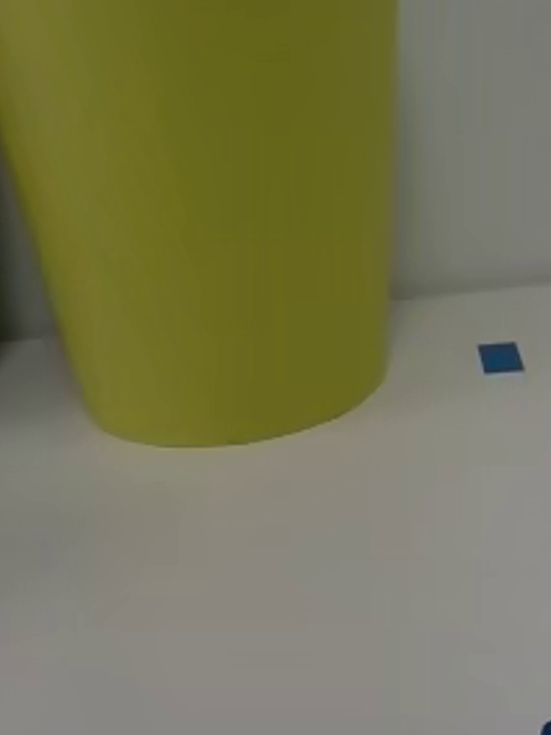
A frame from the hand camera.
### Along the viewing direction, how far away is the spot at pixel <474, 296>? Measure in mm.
613 mm.

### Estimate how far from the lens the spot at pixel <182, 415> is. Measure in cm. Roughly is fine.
46 cm.

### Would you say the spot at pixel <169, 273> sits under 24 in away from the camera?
Yes.

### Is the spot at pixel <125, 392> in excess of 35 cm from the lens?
Yes.

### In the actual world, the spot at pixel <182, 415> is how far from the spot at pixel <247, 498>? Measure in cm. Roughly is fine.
6 cm.

